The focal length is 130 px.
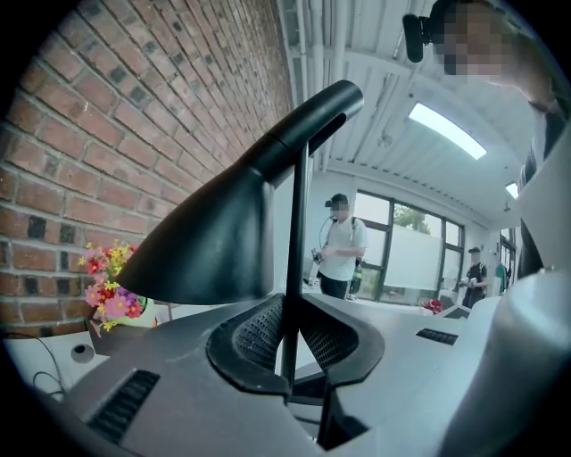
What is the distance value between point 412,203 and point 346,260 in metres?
2.46

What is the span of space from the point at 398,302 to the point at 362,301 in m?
0.88

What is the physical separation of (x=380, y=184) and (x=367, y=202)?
0.47 meters

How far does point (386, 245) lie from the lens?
2295 mm

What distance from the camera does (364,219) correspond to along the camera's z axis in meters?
2.42

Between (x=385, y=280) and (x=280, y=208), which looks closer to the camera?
(x=280, y=208)

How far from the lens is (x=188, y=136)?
329mm

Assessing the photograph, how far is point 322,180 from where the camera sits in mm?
2390

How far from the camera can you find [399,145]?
1.48 m

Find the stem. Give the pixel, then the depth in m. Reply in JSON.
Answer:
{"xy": [294, 269], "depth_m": 0.101}

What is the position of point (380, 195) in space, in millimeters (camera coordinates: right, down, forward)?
(1894, -660, 2415)

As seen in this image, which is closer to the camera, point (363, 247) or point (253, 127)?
point (253, 127)

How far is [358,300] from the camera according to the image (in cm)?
215.6

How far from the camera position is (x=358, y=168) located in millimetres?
2242

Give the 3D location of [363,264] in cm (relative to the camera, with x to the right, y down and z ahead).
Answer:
(143.4, 69.9, 232.6)

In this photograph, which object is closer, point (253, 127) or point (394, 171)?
point (253, 127)

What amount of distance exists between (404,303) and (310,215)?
2741mm

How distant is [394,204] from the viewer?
236.6 centimetres
